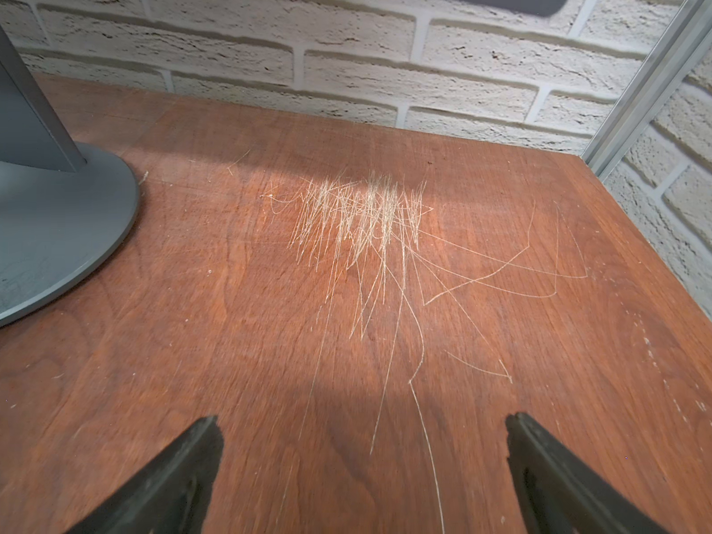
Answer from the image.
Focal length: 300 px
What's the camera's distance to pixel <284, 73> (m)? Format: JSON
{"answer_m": 0.381}

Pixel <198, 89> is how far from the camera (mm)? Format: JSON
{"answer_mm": 400}

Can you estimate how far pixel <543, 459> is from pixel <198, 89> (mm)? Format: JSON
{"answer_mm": 491}

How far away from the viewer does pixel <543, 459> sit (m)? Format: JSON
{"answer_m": 0.081}

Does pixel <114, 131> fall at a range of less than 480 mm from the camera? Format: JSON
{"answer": true}

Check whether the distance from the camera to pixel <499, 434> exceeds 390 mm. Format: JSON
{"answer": false}

